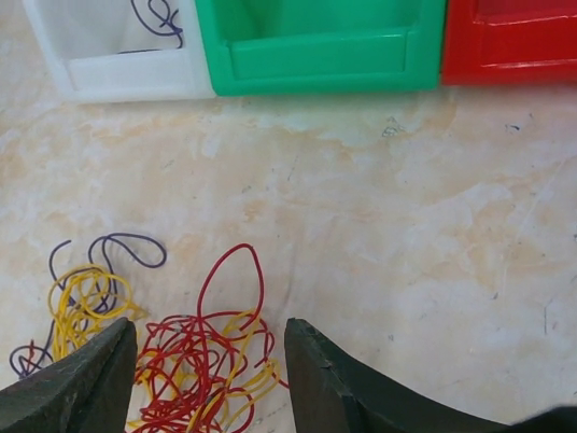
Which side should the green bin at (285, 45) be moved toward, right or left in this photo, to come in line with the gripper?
left
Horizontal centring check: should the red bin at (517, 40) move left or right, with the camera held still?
left
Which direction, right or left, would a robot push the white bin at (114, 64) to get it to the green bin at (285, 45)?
right
